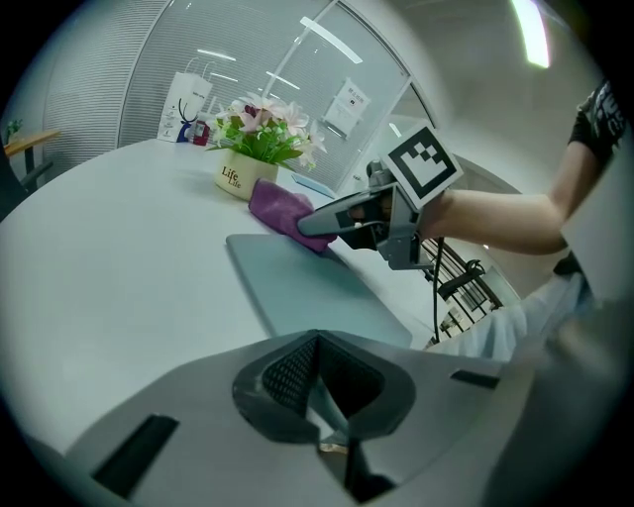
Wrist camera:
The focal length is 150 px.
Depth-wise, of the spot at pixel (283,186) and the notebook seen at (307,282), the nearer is the notebook seen at (307,282).
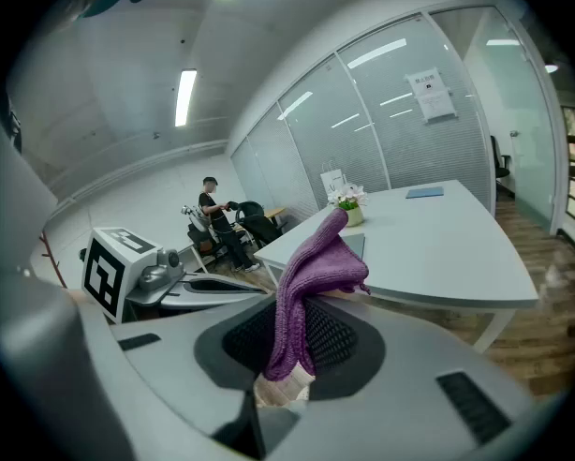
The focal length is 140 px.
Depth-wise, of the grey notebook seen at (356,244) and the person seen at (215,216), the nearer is the grey notebook.
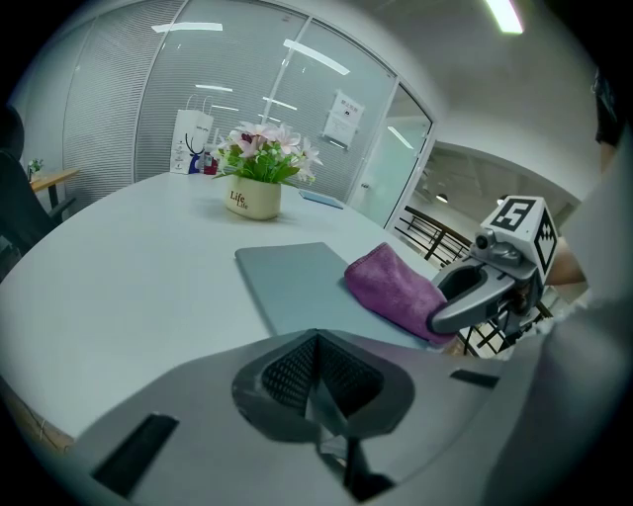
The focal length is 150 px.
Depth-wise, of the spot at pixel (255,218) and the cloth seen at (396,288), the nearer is the cloth seen at (396,288).
